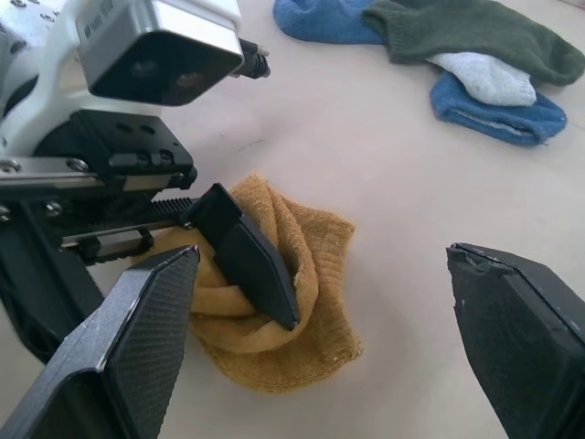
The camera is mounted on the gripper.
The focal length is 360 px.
Operator: Between point column 485, row 335 and point column 276, row 25, which is nearer the lens?
a. point column 276, row 25
b. point column 485, row 335
Robot: b
Operator: How much distance separates the camera from point column 470, row 338?
a. 0.145 metres
b. 0.086 metres
Robot: b
Operator: Depth to point column 181, row 51, please.
a. 0.357 metres
b. 0.199 metres
c. 0.640 metres
d. 0.111 metres
Robot: d
